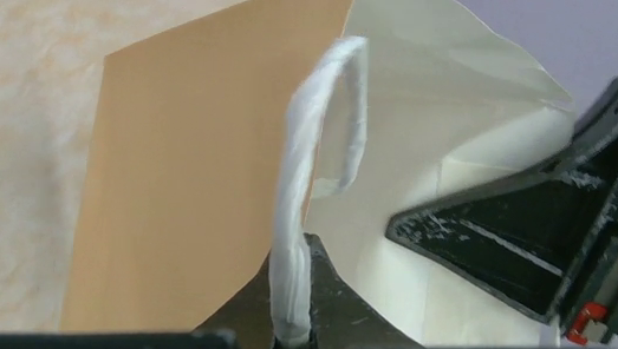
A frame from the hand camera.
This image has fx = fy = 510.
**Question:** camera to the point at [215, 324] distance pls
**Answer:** 83 millimetres.

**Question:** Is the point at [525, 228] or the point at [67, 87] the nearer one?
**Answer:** The point at [525, 228].

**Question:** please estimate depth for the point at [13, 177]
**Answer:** 505 millimetres.

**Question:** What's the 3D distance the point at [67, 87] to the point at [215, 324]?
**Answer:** 571 millimetres.

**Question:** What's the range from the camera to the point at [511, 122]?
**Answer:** 215 millimetres.

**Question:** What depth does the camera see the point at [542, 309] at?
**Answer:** 209 millimetres.

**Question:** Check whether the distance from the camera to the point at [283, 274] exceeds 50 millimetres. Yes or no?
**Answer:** Yes.

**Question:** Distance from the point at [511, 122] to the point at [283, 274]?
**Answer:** 148 millimetres.

